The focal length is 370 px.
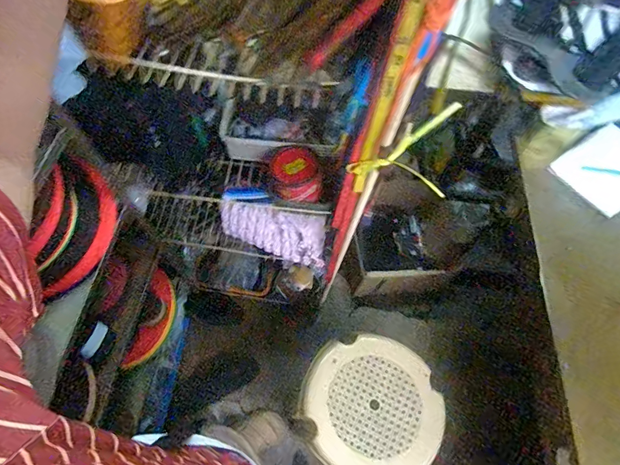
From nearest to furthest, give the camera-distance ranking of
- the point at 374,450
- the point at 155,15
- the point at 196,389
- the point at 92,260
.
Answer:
the point at 155,15 < the point at 92,260 < the point at 374,450 < the point at 196,389

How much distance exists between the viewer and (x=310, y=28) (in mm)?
496

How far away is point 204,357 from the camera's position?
1148 millimetres

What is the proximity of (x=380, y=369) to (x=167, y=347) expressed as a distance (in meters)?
0.616

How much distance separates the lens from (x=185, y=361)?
1.111 m

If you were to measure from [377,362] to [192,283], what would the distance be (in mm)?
579

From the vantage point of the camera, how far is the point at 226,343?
119.0 cm

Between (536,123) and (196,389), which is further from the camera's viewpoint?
(196,389)

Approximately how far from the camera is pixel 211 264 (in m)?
1.134

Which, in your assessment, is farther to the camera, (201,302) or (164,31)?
(201,302)

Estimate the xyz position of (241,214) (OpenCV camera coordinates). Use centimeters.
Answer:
(-17.6, -4.4, 94.1)

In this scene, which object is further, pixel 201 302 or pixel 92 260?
pixel 201 302

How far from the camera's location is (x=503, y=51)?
2.934 feet

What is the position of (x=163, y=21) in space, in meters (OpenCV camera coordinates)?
(-0.209, -0.299, 0.514)

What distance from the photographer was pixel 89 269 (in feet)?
2.020

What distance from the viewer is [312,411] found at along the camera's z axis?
0.861 meters

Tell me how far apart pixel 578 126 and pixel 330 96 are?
60.9 centimetres

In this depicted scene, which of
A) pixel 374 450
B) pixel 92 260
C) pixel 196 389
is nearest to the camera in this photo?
pixel 92 260

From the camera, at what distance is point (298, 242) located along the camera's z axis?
3.004 feet

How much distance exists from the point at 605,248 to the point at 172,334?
42.11 inches

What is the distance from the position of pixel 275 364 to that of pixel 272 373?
0.029m

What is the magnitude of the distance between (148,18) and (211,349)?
37.25 inches

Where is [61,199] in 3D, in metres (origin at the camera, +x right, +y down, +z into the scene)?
(-0.371, -0.049, 0.528)
